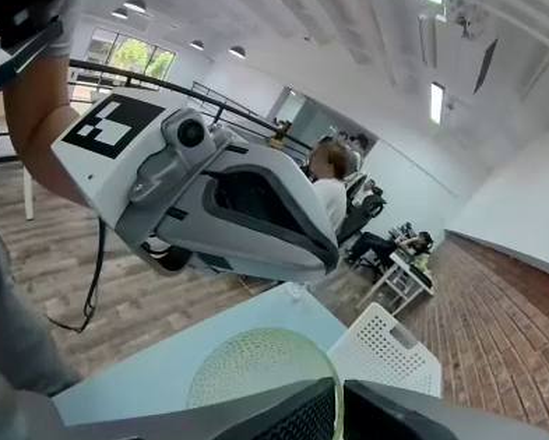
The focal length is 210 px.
Q1. Can you measure the basket at pixel 397,352 to the point at 415,137? Use mm.
A1. My estimate is 4475 mm.

Q2. Can you measure the point at 172,118 to the point at 220,159? Use mm.
A2. My estimate is 42 mm.

Q3. Can you measure the point at 446,358 to the point at 454,368? Use mm.
A3. My estimate is 129 mm.

Q4. Can you measure the point at 474,144 to the point at 264,84? Use mm.
A4. My estimate is 4921 mm.

Q5. Does the basket at pixel 397,352 appear closer to the camera than the point at 454,368 in this picture? Answer yes or no.
A5. yes

Q6. For my depth test, please say which of the point at 172,118 and the point at 446,358 is the farther object.
A6. Probably the point at 446,358.

